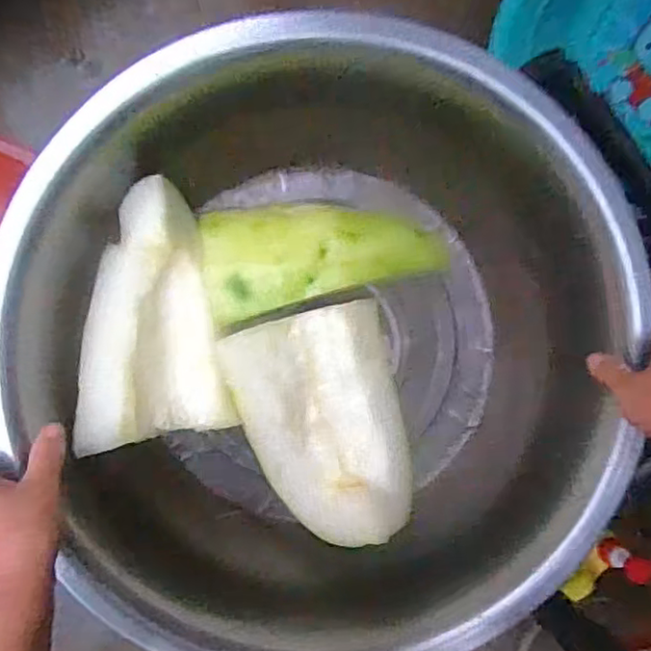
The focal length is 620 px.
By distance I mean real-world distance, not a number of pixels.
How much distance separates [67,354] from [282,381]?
17.4 centimetres

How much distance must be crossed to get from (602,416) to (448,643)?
0.223 meters

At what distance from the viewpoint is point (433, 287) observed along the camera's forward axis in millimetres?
598

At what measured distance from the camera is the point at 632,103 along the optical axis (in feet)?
2.696

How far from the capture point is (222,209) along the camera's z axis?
0.564 meters

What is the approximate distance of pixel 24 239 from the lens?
0.431 m

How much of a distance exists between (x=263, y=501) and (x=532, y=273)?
1.068ft

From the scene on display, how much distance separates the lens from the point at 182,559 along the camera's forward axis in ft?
1.668

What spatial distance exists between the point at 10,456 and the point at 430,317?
37.9 cm

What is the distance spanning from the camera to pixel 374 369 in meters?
0.561

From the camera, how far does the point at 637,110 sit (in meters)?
0.820

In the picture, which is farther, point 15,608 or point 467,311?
point 467,311

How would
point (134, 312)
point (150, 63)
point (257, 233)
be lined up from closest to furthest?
point (150, 63) < point (134, 312) < point (257, 233)

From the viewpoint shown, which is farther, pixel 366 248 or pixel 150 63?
pixel 366 248

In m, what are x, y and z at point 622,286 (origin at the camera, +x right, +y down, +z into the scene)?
(0.236, -0.031, 0.495)

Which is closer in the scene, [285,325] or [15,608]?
[15,608]

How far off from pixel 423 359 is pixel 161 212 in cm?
28.1

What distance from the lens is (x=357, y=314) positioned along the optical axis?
21.81 inches

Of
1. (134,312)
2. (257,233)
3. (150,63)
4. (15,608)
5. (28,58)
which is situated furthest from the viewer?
(28,58)

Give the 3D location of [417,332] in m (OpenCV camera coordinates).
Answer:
(0.090, 0.007, 0.606)

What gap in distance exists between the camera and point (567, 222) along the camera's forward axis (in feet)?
1.748

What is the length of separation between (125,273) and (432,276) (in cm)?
27.9

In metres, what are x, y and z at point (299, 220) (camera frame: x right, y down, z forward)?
(-0.023, -0.095, 0.563)
